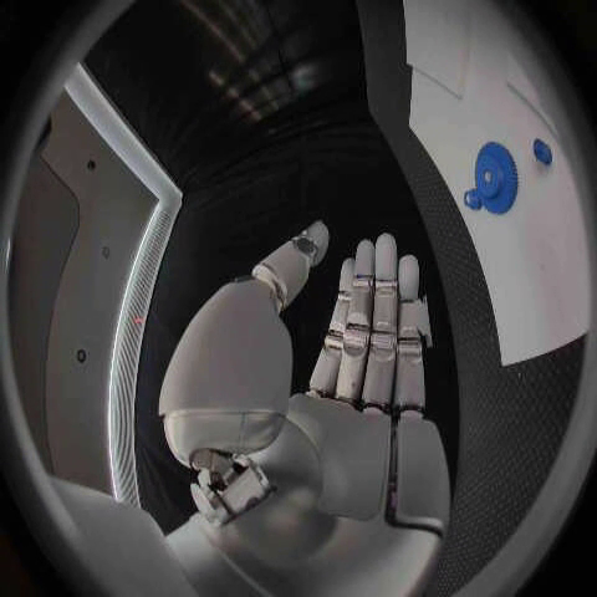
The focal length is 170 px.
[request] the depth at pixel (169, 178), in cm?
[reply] 146.2
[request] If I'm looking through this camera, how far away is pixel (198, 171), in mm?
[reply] 1399
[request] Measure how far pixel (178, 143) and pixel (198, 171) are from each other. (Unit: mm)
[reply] 326
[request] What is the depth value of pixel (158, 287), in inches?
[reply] 51.9
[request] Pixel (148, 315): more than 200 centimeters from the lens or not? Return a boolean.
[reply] false
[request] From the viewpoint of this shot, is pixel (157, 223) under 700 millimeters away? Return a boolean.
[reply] false
